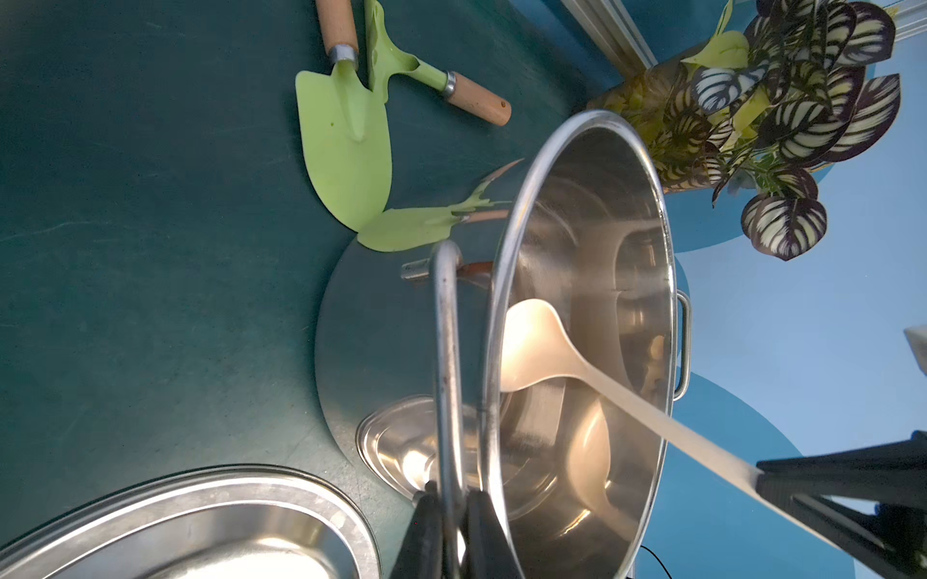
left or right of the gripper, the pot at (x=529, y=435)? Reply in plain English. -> I'd say right.
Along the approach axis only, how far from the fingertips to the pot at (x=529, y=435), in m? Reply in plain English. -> Something like 0.15m.
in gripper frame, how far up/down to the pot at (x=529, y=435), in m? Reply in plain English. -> It's 0.15m down.
